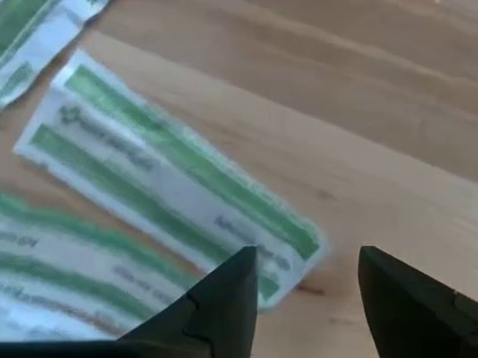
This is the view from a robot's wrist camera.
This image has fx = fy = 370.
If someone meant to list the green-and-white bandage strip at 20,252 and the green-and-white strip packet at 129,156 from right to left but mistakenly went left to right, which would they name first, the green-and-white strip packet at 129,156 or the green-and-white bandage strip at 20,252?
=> the green-and-white bandage strip
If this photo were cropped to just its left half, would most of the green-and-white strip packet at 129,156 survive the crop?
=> yes
